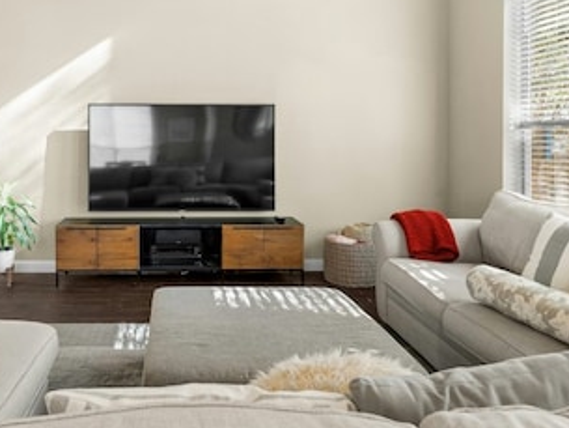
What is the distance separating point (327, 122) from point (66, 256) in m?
2.46

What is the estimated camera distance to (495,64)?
15.0 feet

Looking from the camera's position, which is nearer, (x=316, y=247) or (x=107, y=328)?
(x=107, y=328)

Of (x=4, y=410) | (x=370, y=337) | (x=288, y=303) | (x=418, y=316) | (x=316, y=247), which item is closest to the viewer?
(x=4, y=410)

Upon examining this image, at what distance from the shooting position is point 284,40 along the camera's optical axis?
4929mm

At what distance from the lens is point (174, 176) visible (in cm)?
477

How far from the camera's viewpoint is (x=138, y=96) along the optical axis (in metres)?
4.73

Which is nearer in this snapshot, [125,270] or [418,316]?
[418,316]

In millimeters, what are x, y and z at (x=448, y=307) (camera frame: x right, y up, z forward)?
(700, -396, 2815)

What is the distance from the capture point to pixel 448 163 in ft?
17.4

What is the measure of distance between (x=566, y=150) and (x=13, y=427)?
13.2 ft

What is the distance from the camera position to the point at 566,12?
3.88m

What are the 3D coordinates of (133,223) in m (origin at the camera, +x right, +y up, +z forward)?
(-1.23, -0.08, 4.61)

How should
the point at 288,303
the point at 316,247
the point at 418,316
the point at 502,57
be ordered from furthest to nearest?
the point at 316,247 → the point at 502,57 → the point at 418,316 → the point at 288,303

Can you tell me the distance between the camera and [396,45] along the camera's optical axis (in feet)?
16.8

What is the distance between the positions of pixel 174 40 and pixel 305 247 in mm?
2112

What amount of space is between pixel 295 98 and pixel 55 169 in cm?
215

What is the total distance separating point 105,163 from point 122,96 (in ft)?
1.96

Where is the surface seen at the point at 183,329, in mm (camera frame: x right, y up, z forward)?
(-385, -427, 2197)

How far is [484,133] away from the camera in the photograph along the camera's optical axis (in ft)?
15.6

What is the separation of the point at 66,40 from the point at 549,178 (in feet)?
12.4

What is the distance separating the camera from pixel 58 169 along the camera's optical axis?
15.4 ft

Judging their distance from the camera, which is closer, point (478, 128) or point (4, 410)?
point (4, 410)
